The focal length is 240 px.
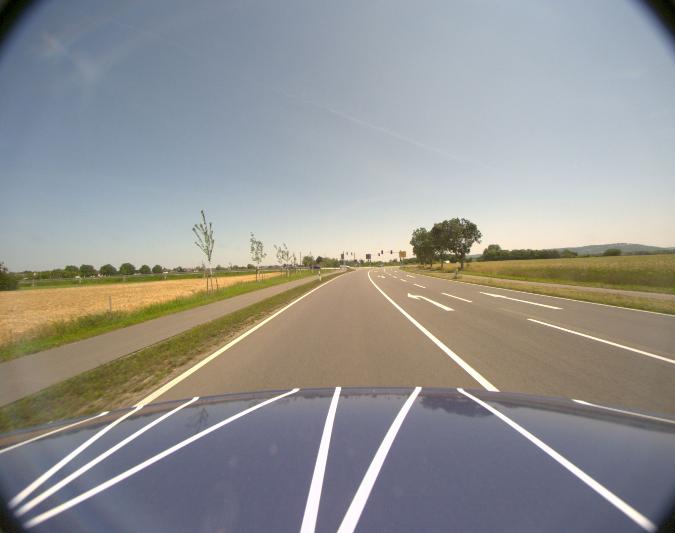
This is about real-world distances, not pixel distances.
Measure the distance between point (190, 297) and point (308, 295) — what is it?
8363 millimetres

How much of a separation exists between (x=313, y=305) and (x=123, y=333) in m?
6.85

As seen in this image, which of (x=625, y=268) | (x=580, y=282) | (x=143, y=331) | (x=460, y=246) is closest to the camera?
(x=143, y=331)

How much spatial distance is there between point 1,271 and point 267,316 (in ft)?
263

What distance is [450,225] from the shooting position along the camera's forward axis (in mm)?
40501

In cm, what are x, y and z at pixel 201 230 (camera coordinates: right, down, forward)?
(-994, -276, 1710)

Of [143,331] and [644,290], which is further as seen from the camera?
[644,290]

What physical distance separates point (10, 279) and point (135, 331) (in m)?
74.8

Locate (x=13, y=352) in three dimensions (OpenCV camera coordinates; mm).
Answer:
(-9681, 2469, 7049)

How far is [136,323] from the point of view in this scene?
31.9 ft

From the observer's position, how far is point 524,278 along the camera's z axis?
836 inches

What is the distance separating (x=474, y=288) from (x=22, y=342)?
66.2ft

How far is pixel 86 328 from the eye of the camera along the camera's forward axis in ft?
29.0

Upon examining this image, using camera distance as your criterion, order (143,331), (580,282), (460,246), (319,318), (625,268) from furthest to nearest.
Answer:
(460,246), (580,282), (625,268), (143,331), (319,318)

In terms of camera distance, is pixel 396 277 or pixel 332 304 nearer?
pixel 332 304

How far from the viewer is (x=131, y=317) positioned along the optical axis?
1059 centimetres

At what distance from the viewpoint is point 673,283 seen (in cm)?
1218

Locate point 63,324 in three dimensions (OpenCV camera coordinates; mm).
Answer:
(-9808, 1984, 8458)

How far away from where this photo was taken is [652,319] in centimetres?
657

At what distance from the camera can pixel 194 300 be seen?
15518mm

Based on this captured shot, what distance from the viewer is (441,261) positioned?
2176 inches

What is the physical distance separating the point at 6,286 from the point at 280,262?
193 feet

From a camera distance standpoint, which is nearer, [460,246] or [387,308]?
[387,308]
